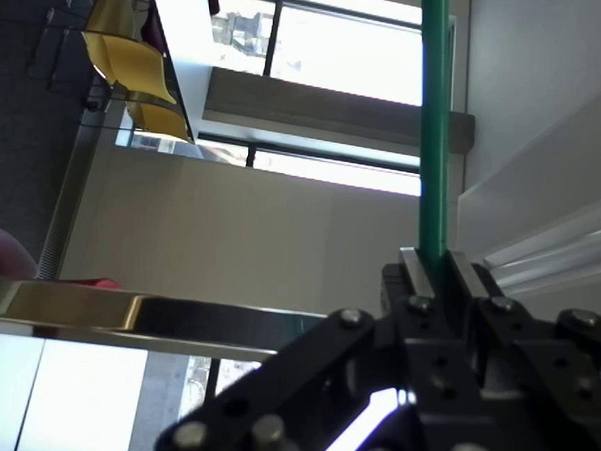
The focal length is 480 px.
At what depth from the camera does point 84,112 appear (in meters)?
3.368

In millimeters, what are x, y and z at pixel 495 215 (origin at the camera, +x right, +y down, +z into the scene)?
(917, -50, 2177)

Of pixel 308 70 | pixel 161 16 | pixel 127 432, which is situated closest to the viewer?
pixel 161 16

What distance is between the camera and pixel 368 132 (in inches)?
148.23

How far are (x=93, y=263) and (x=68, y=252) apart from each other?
0.610 feet

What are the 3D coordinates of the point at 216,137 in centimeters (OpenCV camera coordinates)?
(-68.9, -73.8, 406.1)

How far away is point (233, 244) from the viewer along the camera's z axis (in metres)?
3.547

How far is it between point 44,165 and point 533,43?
3076mm

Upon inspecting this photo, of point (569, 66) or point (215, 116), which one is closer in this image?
point (569, 66)

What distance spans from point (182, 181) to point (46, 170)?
0.915m

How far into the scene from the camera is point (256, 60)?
14.272ft

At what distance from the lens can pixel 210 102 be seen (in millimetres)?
3778

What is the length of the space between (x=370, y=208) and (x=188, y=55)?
1.673 m

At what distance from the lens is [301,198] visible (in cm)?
364.7

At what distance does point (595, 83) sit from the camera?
86.96 inches

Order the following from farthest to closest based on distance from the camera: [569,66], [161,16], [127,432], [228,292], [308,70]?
[308,70]
[228,292]
[127,432]
[569,66]
[161,16]

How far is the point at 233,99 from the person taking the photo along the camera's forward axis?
12.386 ft

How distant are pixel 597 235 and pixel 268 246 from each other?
2408 millimetres

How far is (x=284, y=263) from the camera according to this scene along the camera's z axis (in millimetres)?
3526

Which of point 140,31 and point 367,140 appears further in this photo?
point 367,140

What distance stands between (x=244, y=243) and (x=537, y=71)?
225.9 cm

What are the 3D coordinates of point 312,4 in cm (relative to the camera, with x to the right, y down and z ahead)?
(12.1, -207.5, 447.9)

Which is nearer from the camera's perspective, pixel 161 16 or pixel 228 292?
pixel 161 16
